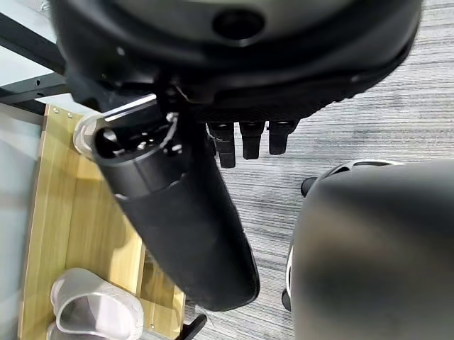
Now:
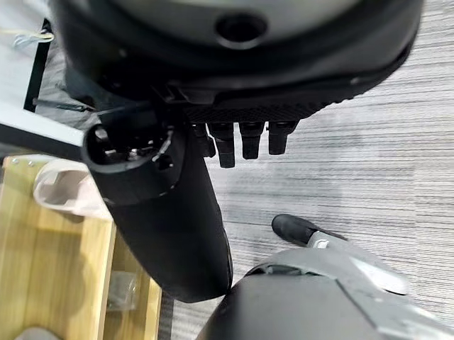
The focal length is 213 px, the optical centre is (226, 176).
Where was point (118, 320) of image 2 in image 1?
[150, 272]
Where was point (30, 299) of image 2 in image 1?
[71, 244]
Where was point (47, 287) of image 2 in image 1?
[87, 233]
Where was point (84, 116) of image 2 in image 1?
hidden
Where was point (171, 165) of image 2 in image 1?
on the gripper
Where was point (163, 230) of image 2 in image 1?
on the gripper
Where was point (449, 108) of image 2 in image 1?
out of view
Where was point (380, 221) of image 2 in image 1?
hidden
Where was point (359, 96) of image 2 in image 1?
hidden
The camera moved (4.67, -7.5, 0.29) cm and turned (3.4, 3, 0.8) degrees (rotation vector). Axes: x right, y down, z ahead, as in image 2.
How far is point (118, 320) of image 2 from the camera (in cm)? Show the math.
Match in image 1: (150, 272)
Lens distortion: small
Corrected for the turn = (150, 272) rotated by (-3.4, -3, -0.8) degrees = (136, 291)
Parallax in y = 291 - 320 = -29 px
Pixels from centre = 291 - 176 = 115 px
Depth = (focal length · move down - pixels from centre · move ahead) / parallax = (213 · (-7.5) - 115 · 0.29) / (-29) = (-1597.5 - 33.35) / (-29) = -1630.85 / (-29) = 56.2 cm
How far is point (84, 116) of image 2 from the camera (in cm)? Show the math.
Match in image 1: hidden, so can't triangulate
Depth by eye ≈ 88.6 cm
